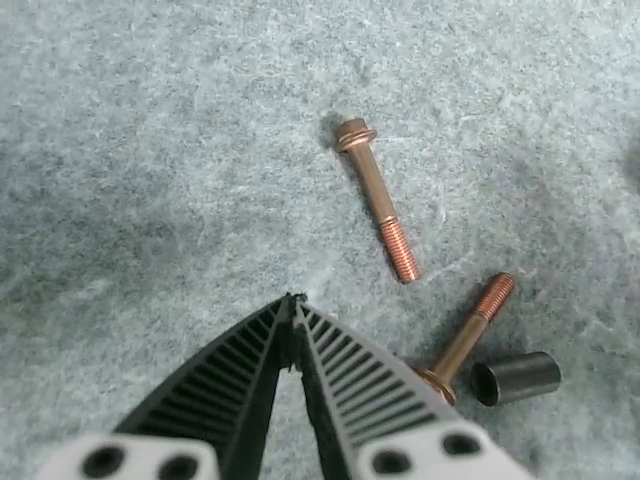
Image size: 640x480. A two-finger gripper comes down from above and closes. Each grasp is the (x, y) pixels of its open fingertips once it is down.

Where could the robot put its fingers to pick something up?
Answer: [[331, 200], [404, 175]]

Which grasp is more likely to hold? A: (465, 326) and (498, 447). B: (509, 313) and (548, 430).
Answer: B

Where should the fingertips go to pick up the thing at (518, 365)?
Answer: [[496, 319], [530, 435]]

